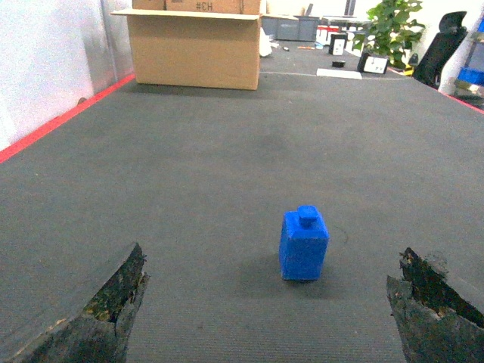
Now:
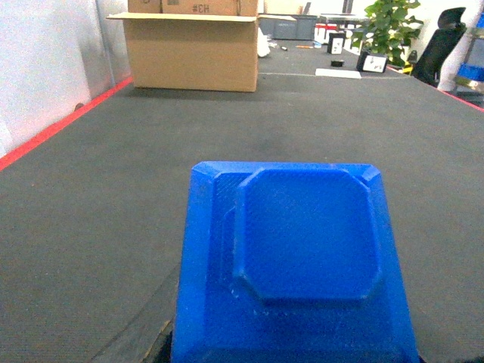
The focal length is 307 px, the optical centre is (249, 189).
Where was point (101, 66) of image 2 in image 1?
[104, 62]
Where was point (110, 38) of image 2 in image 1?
[114, 34]
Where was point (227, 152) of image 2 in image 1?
[228, 147]
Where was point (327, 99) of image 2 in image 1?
[327, 98]
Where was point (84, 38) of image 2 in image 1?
[88, 34]
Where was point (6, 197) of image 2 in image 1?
[10, 186]
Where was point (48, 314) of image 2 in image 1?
[51, 295]
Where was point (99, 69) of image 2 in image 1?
[102, 65]
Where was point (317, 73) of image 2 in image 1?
[318, 73]
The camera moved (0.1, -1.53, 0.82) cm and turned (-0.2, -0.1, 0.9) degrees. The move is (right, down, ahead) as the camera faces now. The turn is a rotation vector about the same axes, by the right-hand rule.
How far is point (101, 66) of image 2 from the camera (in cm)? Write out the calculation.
In image 1: (104, 62)
Lens distortion: small
With the camera's turn undone = (104, 62) rotated by (0.2, 0.1, -0.9) degrees = (102, 63)
Parallax in y = 63 − 66 = -3 px, too small to triangulate
Depth ≈ 107.8 cm
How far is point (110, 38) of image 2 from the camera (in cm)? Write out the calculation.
In image 1: (114, 34)
Lens distortion: small
With the camera's turn undone = (114, 34) rotated by (0.2, 0.1, -0.9) degrees = (112, 35)
Parallax in y = 35 − 38 = -3 px, too small to triangulate
Depth ≈ 114.9 cm
